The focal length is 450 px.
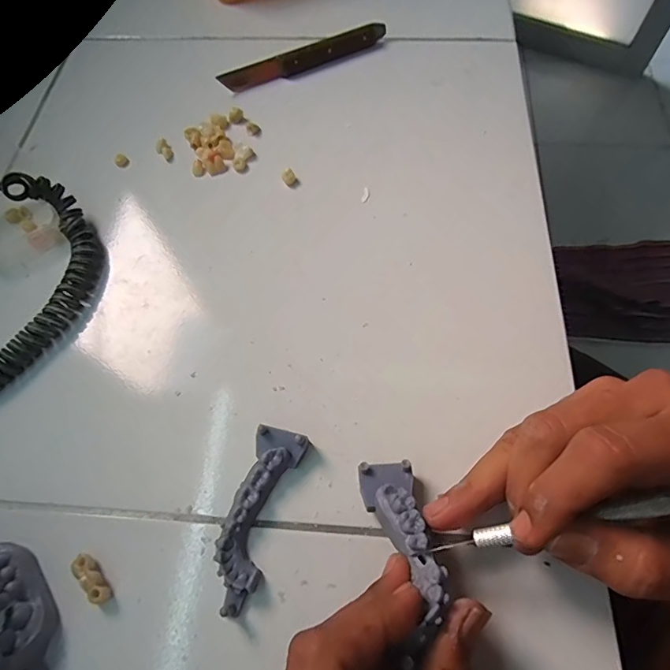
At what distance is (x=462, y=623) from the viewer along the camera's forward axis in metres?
0.18

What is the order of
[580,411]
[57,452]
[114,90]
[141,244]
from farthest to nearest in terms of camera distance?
[114,90]
[141,244]
[57,452]
[580,411]

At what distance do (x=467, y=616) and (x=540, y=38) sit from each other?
5.955 feet

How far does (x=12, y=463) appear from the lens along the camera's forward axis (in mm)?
254

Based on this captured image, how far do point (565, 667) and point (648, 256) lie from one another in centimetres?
123.7

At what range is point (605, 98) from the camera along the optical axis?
1415 millimetres

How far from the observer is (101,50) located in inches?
16.20

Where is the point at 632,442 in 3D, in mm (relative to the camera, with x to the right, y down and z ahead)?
(105, 38, 160)

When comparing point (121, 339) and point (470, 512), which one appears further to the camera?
point (121, 339)

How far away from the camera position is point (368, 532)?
231 millimetres

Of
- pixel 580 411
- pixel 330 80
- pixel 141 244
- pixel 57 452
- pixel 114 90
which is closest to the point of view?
pixel 580 411

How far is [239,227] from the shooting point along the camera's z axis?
1.045 feet

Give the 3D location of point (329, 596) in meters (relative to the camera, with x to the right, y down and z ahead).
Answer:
(-0.003, 0.127, 0.220)

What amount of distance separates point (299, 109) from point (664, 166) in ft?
5.06

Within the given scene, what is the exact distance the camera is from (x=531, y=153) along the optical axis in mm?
336

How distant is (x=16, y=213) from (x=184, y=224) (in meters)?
0.12

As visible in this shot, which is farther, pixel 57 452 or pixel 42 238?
pixel 42 238

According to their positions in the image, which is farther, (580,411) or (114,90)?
(114,90)

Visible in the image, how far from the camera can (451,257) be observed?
30.4 cm

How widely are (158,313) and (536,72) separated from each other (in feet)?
5.34

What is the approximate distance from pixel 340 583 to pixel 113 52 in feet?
1.56

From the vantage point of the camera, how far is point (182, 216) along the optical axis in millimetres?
321

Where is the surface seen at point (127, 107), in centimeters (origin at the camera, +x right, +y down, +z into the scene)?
(-20.0, -21.9, 43.7)
